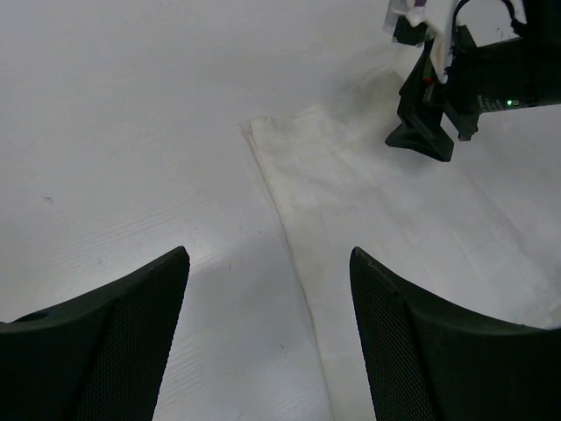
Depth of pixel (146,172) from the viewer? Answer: About 369mm
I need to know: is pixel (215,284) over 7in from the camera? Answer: Yes
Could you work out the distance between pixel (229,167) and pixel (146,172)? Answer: About 88mm
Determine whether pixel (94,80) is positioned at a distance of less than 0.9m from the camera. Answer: Yes
